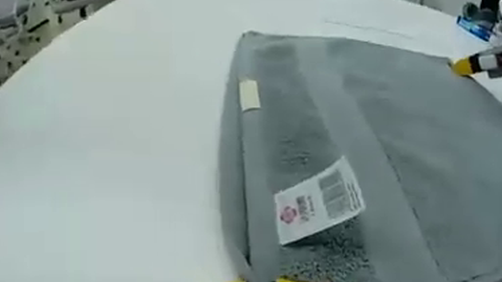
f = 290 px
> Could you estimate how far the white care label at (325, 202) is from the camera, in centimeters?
13.6 cm
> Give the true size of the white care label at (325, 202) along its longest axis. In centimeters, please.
4.5 cm
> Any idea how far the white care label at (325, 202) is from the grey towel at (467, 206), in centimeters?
11.4 cm
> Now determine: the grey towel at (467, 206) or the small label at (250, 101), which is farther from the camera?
the small label
